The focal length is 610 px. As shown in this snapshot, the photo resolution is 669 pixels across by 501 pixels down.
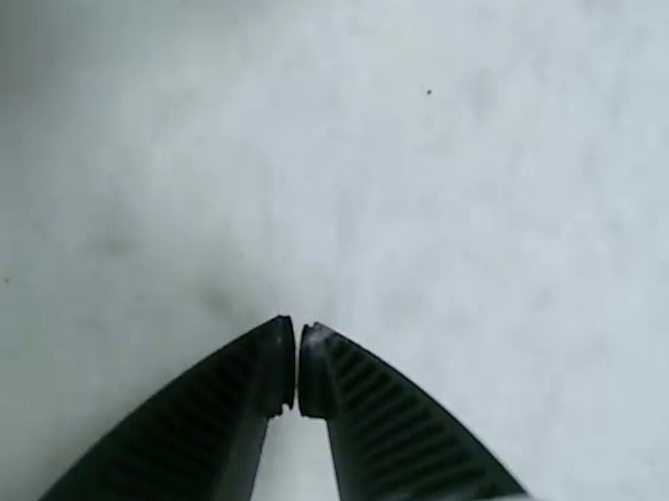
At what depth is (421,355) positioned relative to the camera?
0.475 ft

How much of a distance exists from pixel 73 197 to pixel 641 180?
13.5cm

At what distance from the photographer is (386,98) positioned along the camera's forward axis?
0.15 metres

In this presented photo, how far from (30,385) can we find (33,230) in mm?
35

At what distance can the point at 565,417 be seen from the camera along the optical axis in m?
0.15

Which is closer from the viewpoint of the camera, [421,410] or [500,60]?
[421,410]

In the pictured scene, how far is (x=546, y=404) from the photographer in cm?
14.6

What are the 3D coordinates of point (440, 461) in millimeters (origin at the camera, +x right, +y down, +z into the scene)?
(16, 32, 94)

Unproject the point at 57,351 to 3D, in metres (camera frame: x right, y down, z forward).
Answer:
(-0.063, 0.023, 0.139)

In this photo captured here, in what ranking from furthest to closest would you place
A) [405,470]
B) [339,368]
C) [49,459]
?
[49,459]
[339,368]
[405,470]

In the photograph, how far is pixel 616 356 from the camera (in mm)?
148

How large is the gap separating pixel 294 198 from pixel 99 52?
5.8 cm

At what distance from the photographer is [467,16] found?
15.2cm

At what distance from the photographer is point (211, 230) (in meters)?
0.14

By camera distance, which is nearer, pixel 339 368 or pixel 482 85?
pixel 339 368

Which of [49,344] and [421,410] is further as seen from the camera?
[49,344]

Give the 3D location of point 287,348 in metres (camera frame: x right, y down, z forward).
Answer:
(-0.009, 0.020, 0.124)

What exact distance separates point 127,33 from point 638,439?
0.15 m

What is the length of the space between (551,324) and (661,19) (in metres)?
0.08

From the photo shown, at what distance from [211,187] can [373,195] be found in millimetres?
38

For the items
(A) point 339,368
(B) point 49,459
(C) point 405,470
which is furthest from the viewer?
(B) point 49,459

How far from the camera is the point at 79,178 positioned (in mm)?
142

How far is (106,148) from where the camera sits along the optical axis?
14.3cm
